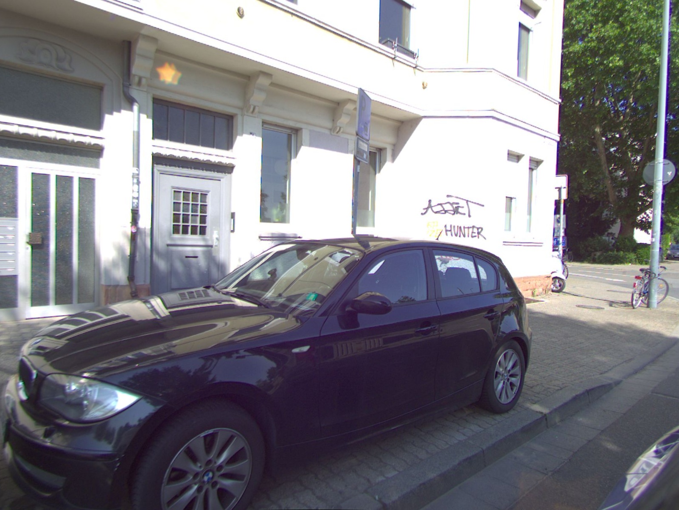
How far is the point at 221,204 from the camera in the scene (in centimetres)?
755

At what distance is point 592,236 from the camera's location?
3498cm

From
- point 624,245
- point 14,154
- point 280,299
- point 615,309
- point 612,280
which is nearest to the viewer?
point 280,299

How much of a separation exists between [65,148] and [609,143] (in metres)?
42.1

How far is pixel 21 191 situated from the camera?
5521 millimetres

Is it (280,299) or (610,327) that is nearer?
(280,299)

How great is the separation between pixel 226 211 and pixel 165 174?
4.07ft

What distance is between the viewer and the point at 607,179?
3241 centimetres

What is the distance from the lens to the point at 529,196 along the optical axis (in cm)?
1087

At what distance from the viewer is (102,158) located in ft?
20.3

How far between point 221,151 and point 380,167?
14.0ft

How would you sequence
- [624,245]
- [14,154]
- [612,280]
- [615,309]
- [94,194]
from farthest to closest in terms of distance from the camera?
[624,245] > [612,280] > [615,309] > [94,194] > [14,154]

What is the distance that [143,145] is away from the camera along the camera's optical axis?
635 cm

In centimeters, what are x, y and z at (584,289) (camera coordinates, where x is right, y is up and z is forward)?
(754, -103, 1351)

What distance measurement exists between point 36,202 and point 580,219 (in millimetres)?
40723

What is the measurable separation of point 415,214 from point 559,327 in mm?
3698

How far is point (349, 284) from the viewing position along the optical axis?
13.1ft

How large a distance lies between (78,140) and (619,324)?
9691mm

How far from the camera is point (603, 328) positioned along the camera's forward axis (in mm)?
7842

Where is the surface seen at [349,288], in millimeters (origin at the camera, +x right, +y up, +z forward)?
(93, -305, 3985)

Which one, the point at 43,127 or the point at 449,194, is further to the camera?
the point at 449,194

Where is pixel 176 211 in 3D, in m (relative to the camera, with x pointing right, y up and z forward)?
(-2.78, 0.72, 7.01)

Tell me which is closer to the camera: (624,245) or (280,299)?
(280,299)
